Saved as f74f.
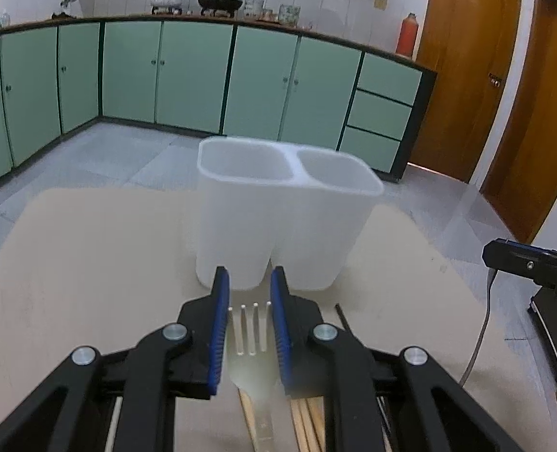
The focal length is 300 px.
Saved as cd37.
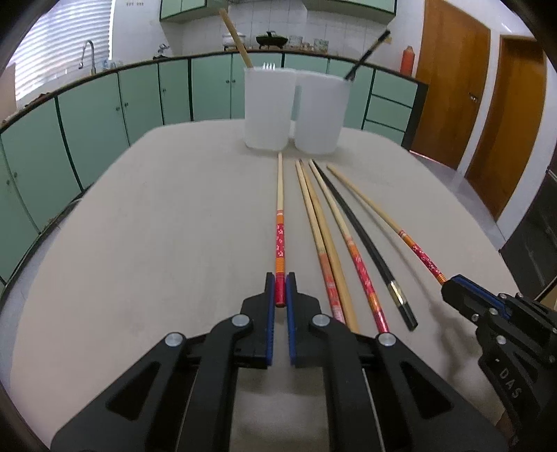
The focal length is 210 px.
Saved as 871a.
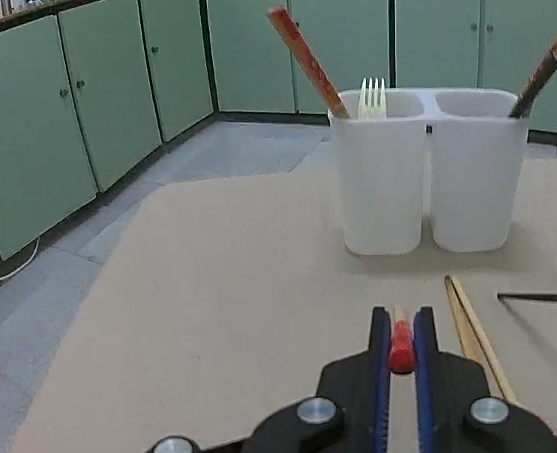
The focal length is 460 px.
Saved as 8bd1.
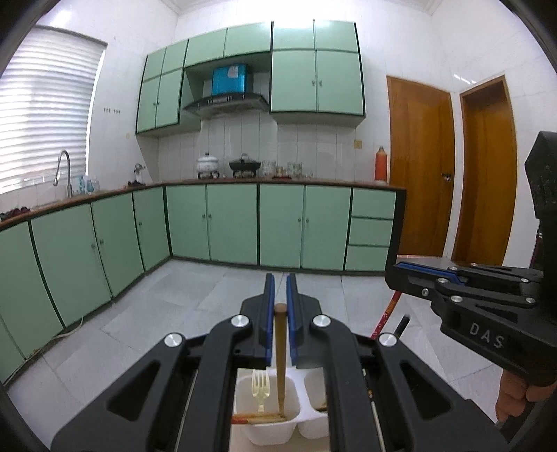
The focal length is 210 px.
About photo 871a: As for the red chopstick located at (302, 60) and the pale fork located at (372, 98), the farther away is the pale fork.
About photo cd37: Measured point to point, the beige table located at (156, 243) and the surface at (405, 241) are 8.4 inches apart.
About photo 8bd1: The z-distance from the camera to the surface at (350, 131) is 76.4 inches.
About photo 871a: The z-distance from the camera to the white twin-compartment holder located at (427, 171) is 13.6 inches.
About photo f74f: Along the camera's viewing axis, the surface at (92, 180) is 47.9 inches out.
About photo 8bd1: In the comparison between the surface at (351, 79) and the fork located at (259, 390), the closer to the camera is the fork located at (259, 390).
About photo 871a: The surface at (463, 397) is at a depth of 3.0 inches.
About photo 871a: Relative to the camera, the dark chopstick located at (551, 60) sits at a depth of 9.6 inches.
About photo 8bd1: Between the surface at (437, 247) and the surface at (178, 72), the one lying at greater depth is the surface at (437, 247).
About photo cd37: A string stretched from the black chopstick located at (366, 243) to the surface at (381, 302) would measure 2.2 inches.
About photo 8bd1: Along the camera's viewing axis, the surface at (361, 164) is 79.3 inches out.
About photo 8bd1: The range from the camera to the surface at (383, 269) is 66.5 inches.
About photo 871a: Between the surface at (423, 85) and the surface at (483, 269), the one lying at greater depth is the surface at (423, 85).
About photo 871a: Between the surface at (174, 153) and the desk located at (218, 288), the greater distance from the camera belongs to the surface at (174, 153).
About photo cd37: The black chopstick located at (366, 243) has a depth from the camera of 6.9 inches.
